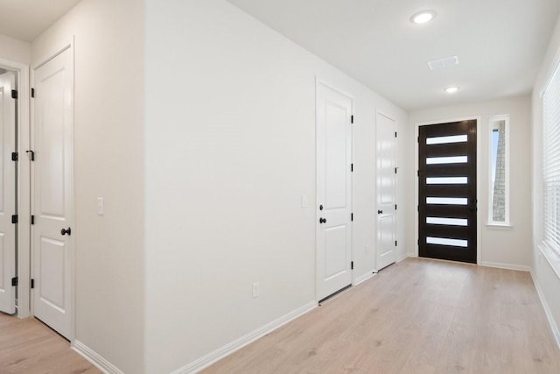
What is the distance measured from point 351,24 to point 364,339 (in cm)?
268

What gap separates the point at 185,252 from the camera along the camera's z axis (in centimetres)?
212

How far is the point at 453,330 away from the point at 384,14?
9.11 ft

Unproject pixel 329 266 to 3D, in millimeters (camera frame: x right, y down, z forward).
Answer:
(559, 900, 3613)

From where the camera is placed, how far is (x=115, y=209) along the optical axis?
6.92 ft

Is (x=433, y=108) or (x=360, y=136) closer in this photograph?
(x=360, y=136)

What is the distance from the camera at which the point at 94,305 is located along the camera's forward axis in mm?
2283

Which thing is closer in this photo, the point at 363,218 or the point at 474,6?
the point at 474,6

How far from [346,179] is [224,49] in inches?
87.1

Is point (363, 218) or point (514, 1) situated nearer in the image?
point (514, 1)

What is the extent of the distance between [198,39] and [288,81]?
1046 mm

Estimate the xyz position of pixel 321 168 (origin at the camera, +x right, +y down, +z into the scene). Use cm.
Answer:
(45, -20, 346)

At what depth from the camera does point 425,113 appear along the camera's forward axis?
5777mm

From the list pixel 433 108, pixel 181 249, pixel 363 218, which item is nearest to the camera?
pixel 181 249

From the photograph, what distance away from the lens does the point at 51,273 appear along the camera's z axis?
275cm

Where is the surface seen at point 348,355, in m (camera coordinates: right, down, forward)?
(0.52, 1.28, 2.43)

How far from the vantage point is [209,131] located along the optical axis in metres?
2.26

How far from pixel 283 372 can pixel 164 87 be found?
204 centimetres

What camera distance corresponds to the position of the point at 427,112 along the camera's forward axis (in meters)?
5.76

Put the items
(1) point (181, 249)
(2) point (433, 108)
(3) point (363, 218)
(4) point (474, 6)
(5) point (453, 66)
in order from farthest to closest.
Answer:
(2) point (433, 108) → (3) point (363, 218) → (5) point (453, 66) → (4) point (474, 6) → (1) point (181, 249)

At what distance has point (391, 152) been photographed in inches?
208

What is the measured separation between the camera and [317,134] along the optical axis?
11.1 feet

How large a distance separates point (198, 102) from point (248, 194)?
803 mm
